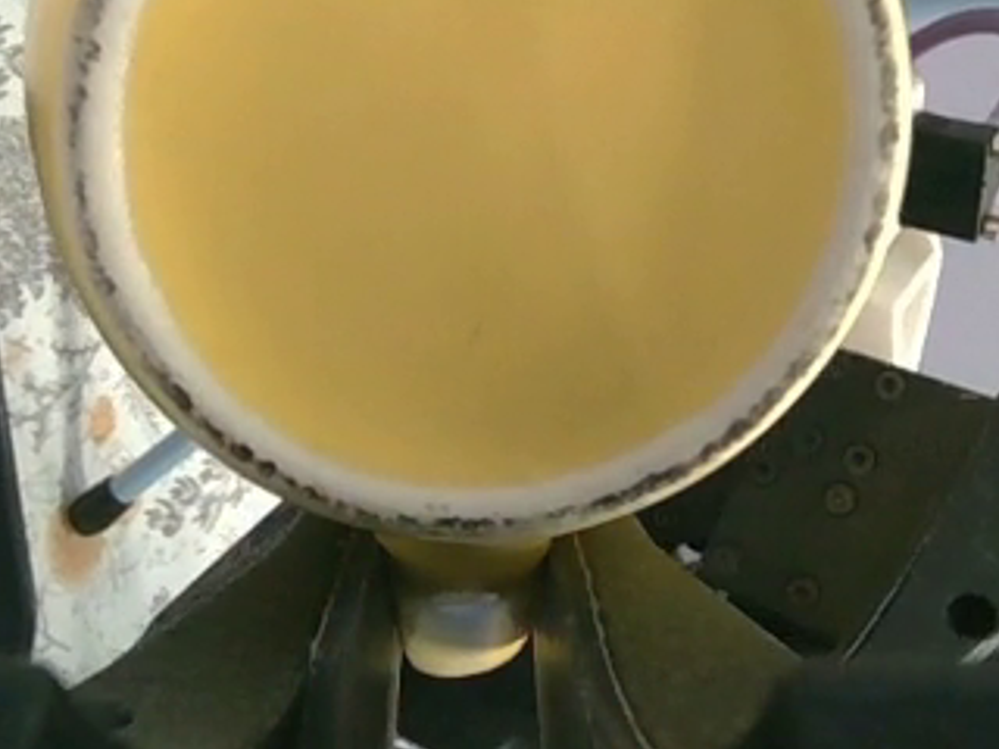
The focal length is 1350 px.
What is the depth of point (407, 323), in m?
0.094
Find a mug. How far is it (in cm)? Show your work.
Pixel: (472, 45)
Endpoints: (29, 96), (910, 96)
Span in the image = 910 − 29 = 881 px
True span ≈ 5.9 cm
Distance from the camera = focal length × true span / span in the image = 1350 × 5.9 / 881 = 9.0 cm
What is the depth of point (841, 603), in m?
0.230
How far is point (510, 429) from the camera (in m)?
0.096
